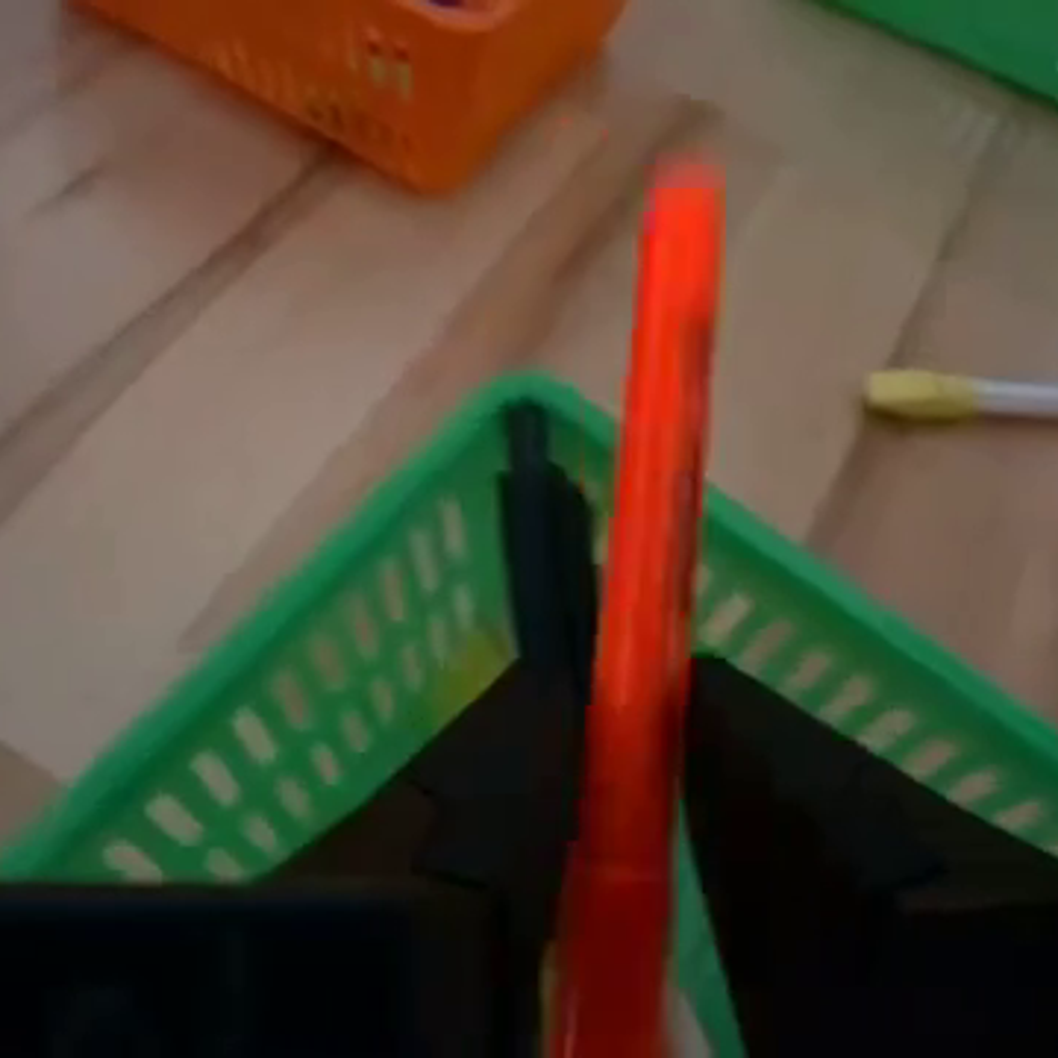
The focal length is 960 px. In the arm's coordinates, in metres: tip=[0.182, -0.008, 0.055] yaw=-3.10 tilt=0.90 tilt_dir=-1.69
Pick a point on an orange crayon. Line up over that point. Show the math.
Orange crayon: at (633, 559)
Where the gripper would land: (631, 703)
Offset right in the image ≈ -0.006 m
Offset up in the image ≈ 0.005 m
Image right, in the arm's axes = (cos(yaw), sin(yaw)) = (cos(-3.10), sin(-3.10)) = (-0.999, -0.042)
Image up, in the arm's axes = (-sin(yaw), cos(yaw)) = (0.042, -0.999)
Move = offset right * image right + offset up * image up = -0.006 * (-0.999, -0.042) + 0.005 * (0.042, -0.999) = (0.006, -0.005) m
New position = tip + move = (0.182, -0.008) + (0.006, -0.005) = (0.188, -0.013) m
Distance to move = sqrt(0.006^2 + (-0.005)^2) = 0.008 m
Lined up to begin with (within 0.02 m)? 0.008 < 0.02, so yes
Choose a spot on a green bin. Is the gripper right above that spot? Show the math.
Green bin: at (333, 692)
Where the gripper would land: (631, 703)
Offset right in the image ≈ -0.034 m
Offset up in the image ≈ 0.013 m
Image right, in the arm's axes = (cos(yaw), sin(yaw)) = (cos(-3.10), sin(-3.10)) = (-0.999, -0.042)
Image up, in the arm's axes = (-sin(yaw), cos(yaw)) = (0.042, -0.999)
Move = offset right * image right + offset up * image up = -0.034 * (-0.999, -0.042) + 0.013 * (0.042, -0.999) = (0.035, -0.012) m
New position = tip + move = (0.182, -0.008) + (0.035, -0.012) = (0.217, -0.020) m
Distance to move = sqrt(0.035^2 + (-0.012)^2) = 0.037 m
Lined up (within 0.02 m)? 0.037 >= 0.02, so no
